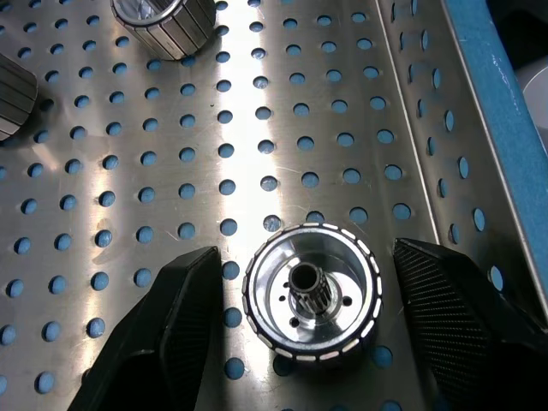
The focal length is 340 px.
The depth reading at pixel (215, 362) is 10 centimeters.
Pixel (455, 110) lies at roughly 10 centimeters from the camera.
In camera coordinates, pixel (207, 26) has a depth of 14 centimeters.
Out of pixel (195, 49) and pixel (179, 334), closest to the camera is pixel (179, 334).
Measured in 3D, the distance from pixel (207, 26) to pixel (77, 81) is 6 centimeters.
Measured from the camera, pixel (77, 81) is 14 centimeters away.
